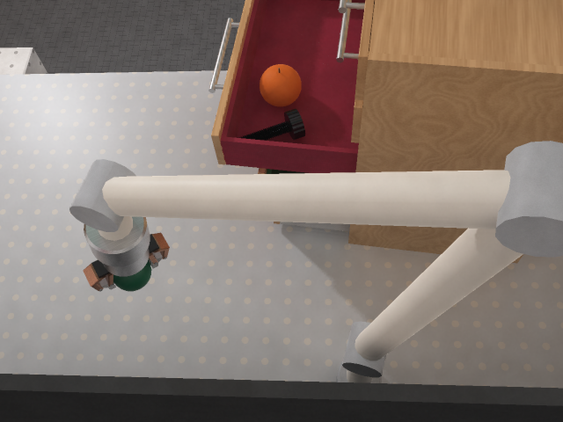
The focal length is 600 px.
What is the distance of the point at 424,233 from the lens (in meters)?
1.051

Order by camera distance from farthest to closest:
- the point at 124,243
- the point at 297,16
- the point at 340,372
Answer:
the point at 297,16
the point at 340,372
the point at 124,243

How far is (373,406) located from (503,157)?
376 millimetres

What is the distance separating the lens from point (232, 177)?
54.9 cm

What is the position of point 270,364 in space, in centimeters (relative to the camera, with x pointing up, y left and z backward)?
(-26.4, 1.9, -103.0)

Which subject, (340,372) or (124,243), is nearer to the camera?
(124,243)

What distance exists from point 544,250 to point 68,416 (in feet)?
2.405

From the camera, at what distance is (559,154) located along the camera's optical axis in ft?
1.328

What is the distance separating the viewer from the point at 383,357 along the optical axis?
2.701ft

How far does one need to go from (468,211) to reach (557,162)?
0.214ft

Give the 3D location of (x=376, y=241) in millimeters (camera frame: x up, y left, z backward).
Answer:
(-56, -175, -1106)

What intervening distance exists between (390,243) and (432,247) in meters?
0.075

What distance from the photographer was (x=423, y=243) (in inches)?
42.65

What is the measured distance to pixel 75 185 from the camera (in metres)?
1.226

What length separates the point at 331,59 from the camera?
42.49 inches

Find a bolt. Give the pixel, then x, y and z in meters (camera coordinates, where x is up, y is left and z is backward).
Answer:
(281, 128), at (0.134, -0.001, -0.976)

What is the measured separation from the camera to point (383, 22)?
72.5cm
